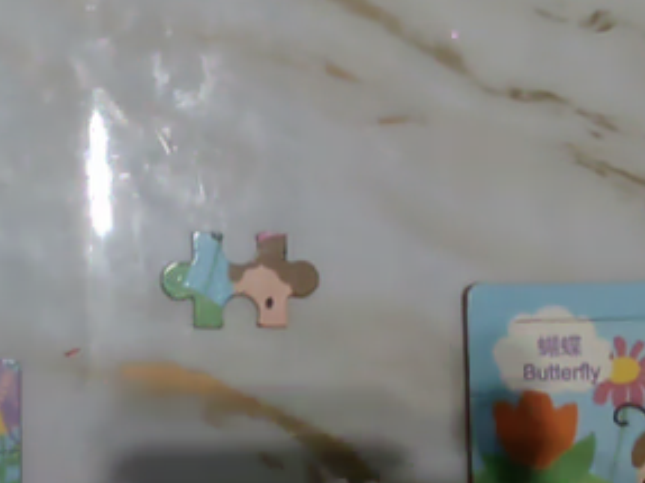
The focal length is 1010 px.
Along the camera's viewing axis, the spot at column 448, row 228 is 34.8 cm out.
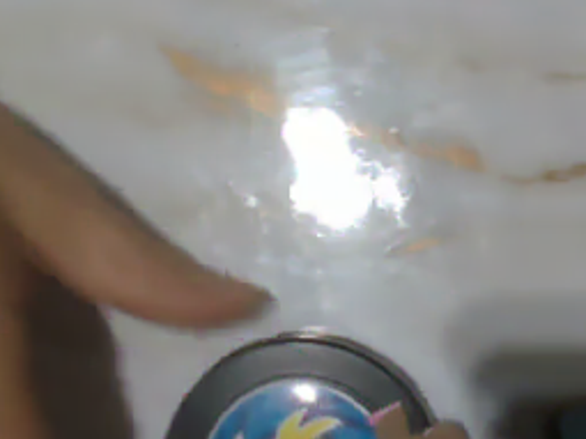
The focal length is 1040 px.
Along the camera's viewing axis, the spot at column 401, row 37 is 29.4 cm out.
